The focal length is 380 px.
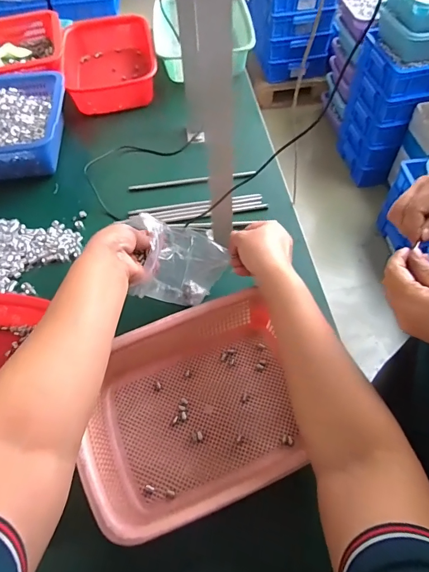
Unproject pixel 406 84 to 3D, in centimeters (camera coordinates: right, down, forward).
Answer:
(71.0, -74.3, 139.9)

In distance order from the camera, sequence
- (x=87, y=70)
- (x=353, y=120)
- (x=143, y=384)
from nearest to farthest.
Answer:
(x=143, y=384) < (x=87, y=70) < (x=353, y=120)

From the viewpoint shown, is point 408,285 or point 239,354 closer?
point 408,285

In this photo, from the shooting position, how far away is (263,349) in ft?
1.731

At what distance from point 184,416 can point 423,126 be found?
1458 mm

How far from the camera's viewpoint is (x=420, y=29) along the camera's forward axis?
4.234ft

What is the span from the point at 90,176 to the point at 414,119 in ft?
4.344

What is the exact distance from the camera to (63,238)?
2.165 feet

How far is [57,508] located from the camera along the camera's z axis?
289 millimetres

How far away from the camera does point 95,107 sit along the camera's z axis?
84.6 centimetres

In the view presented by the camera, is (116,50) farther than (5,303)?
Yes

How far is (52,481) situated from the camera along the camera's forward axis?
0.282 meters

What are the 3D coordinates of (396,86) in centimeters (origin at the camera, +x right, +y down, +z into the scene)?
(67.3, -73.7, 140.4)

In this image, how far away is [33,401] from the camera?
0.987ft

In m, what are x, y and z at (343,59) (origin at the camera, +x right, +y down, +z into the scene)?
(0.600, -1.051, 1.760)

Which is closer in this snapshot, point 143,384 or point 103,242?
point 103,242

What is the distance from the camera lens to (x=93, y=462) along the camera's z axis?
40.2 cm

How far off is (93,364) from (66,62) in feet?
2.672

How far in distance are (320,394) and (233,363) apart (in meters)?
0.187

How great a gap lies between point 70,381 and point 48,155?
537mm

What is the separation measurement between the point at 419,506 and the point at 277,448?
0.205 m

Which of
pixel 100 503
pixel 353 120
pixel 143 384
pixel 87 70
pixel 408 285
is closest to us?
pixel 408 285

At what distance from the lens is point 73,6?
228.1 centimetres
